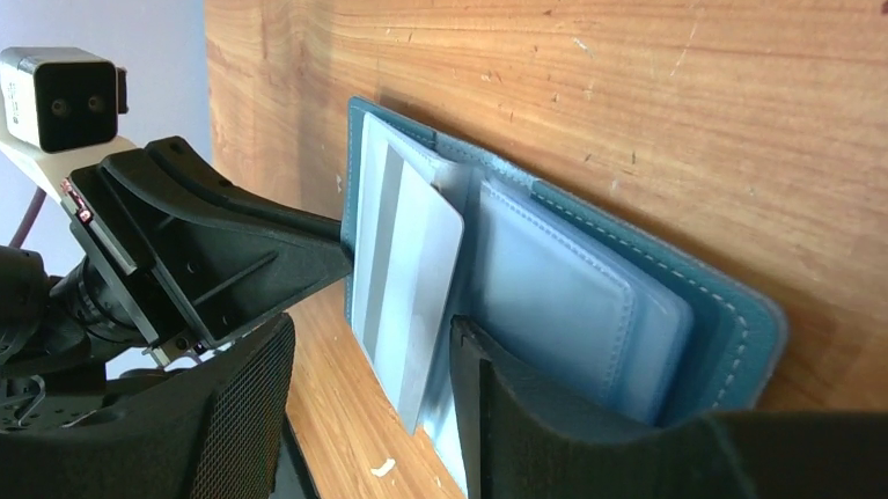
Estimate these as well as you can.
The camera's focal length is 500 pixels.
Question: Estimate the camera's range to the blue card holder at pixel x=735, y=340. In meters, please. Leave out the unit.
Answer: 0.077

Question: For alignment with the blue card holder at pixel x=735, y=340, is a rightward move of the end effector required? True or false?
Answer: True

